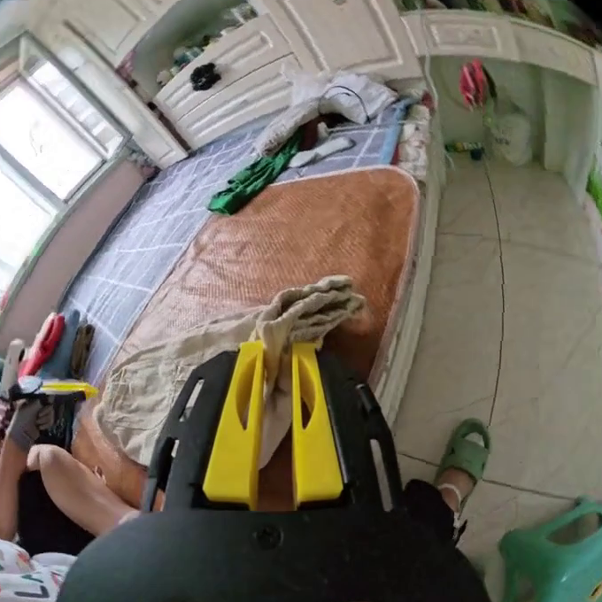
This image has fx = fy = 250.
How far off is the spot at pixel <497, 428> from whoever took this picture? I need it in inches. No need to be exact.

21 in.

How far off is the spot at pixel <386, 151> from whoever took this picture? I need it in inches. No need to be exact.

24 in.

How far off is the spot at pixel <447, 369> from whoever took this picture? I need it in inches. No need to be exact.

27 in.

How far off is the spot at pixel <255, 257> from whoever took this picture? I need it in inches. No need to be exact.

22 in.

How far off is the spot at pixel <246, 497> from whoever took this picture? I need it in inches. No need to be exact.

2 in.

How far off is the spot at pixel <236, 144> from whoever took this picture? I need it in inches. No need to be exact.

49 in.

